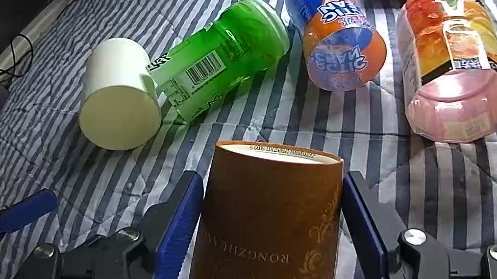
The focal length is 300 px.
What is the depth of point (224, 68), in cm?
24.4
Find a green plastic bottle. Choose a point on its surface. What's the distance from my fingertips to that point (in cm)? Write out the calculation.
Where the fingertips would meet: at (273, 182), depth ≈ 12.9 cm
Green plastic bottle: at (219, 57), depth ≈ 24.0 cm
Forward = object depth - fingertip depth = 24.0 - 12.9 = 11.1 cm
Right of the fingertips ≈ -4.2 cm
Down from the fingertips ≈ -7.0 cm
Straight-line distance = √(forward² + right² + down²) = √(11.1² + (-4.2)² + (-7.0)²) = 13.8 cm
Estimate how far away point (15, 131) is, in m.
0.32
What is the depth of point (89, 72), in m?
0.24
